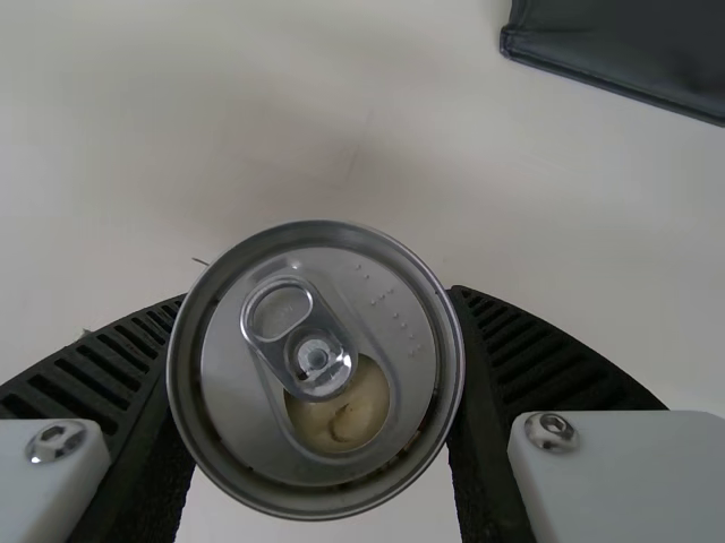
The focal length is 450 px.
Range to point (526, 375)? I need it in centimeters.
About 8 centimeters from the camera.
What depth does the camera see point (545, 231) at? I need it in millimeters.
The camera is 258 millimeters from point (545, 231).
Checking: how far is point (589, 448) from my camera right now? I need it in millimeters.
The camera is 61 millimeters from point (589, 448).
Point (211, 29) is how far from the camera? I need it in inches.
It's roughly 11 inches from the lens.
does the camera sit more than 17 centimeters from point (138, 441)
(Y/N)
N
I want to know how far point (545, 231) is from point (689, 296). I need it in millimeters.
Estimated: 88 millimeters.
